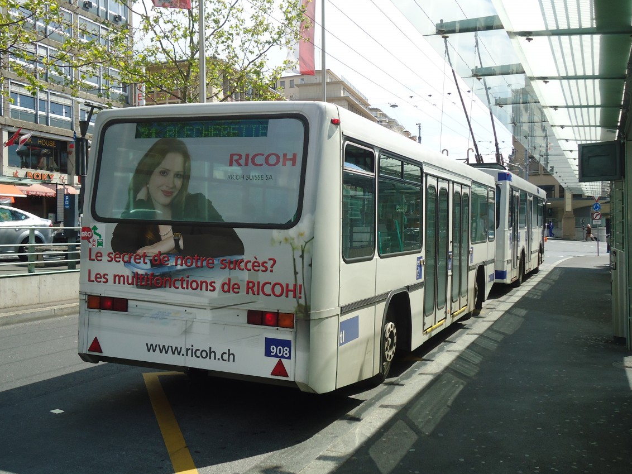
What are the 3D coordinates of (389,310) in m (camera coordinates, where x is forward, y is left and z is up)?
(6.87, -0.80, -0.81)

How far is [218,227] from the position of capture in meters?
5.28

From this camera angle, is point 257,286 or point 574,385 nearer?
point 257,286

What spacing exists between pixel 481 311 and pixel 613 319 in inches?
146

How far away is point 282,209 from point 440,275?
4.36 metres

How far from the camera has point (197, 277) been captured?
17.3ft

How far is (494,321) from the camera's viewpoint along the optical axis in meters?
11.8

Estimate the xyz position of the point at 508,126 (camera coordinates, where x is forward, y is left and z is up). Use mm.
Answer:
(20898, -6412, 3686)

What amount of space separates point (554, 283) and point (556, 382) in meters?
13.3

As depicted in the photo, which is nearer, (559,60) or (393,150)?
(393,150)

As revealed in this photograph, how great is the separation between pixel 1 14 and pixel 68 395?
10.7 metres

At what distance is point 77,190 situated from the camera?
43.1 m

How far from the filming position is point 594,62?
8.12m

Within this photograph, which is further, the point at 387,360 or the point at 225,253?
the point at 387,360

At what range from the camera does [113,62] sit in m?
18.5

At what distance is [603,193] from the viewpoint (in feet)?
123

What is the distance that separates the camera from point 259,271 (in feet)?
16.7

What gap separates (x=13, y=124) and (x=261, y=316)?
38.5 meters

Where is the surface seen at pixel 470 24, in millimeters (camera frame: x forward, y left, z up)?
(10901, -2689, 3695)

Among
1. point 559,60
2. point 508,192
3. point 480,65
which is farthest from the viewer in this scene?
point 508,192

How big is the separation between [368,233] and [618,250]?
538 centimetres

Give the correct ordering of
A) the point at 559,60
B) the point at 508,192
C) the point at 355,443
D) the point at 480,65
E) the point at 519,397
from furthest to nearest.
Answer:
the point at 508,192 > the point at 480,65 > the point at 559,60 > the point at 519,397 > the point at 355,443

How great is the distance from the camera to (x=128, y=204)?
5.69m
